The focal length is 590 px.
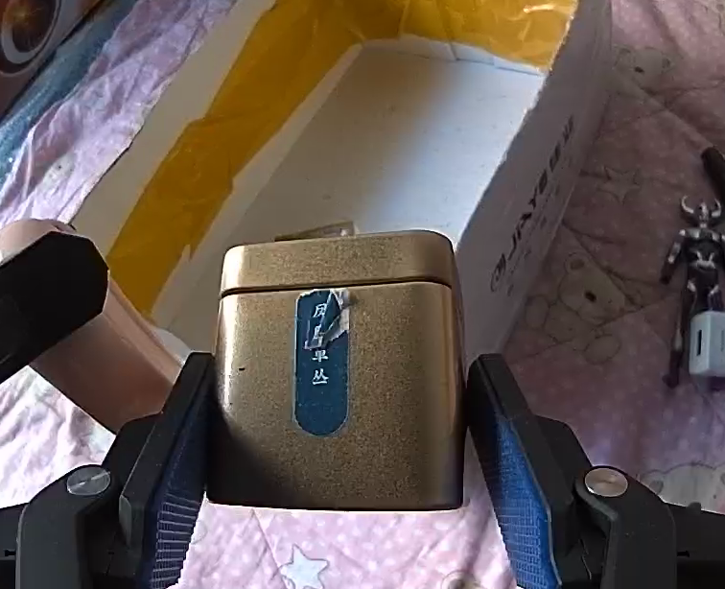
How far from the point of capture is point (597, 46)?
11.65 inches

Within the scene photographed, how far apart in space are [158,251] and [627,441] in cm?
30.9

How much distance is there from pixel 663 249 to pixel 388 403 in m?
0.274

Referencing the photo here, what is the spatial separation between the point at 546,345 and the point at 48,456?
1.160 ft

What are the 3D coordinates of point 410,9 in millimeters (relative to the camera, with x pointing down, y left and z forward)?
(-212, -38, 406)

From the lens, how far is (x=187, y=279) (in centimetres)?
40.9

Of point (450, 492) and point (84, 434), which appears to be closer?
point (450, 492)

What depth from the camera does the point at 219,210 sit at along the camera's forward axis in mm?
414

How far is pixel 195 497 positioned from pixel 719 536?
0.085m

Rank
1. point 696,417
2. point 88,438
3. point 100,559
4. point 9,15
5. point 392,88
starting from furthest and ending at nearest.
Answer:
point 9,15
point 392,88
point 88,438
point 696,417
point 100,559

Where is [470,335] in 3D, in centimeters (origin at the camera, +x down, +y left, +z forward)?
(1.8, -4.7, 25.4)

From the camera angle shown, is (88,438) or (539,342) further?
(88,438)

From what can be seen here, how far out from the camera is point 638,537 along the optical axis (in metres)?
0.070

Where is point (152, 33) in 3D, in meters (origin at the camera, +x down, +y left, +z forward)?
(-0.303, 0.249, 0.616)

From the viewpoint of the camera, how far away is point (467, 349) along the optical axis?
0.260m

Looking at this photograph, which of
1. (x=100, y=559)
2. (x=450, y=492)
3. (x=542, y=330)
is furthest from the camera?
(x=542, y=330)

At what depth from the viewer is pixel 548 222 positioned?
30.3 cm

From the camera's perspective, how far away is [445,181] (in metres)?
0.387

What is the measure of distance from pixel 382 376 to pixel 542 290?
0.249 metres

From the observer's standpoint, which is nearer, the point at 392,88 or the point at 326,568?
the point at 326,568

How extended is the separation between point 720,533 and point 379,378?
0.063 m

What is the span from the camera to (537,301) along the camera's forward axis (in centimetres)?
32.8

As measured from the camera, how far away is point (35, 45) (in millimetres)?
655
